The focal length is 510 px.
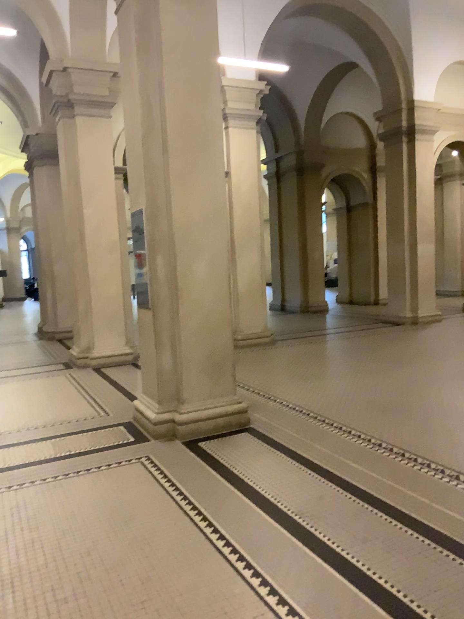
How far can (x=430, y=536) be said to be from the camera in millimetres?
2740

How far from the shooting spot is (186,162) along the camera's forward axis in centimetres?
453

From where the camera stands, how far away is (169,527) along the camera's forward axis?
9.77 feet

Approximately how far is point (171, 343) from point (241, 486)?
1644 mm

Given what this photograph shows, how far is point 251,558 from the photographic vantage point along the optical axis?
2621 mm

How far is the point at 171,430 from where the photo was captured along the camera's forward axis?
4566mm

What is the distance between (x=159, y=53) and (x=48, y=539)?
12.4 feet

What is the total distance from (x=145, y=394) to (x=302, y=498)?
2.10m

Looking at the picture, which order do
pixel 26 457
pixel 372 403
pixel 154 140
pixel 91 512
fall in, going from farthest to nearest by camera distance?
pixel 372 403
pixel 154 140
pixel 26 457
pixel 91 512

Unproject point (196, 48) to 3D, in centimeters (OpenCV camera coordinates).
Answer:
(-31, -223, 450)

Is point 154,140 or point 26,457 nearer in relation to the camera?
point 26,457

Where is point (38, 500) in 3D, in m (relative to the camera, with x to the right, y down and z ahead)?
(-1.27, 1.31, 3.40)

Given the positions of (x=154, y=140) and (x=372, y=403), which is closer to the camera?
(x=154, y=140)

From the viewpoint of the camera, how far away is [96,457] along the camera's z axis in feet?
13.5

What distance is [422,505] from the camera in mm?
3078

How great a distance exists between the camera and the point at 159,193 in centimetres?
452

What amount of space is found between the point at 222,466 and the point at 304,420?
3.78 feet

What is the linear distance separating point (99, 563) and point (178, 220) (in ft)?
9.33

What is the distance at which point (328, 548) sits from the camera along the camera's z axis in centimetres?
267

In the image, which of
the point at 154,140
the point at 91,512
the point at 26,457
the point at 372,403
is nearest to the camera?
the point at 91,512

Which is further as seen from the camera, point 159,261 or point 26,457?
point 159,261

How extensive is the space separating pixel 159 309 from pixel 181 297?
0.25 m

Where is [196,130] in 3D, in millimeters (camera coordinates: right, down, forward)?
(-312, -1522, 4543)
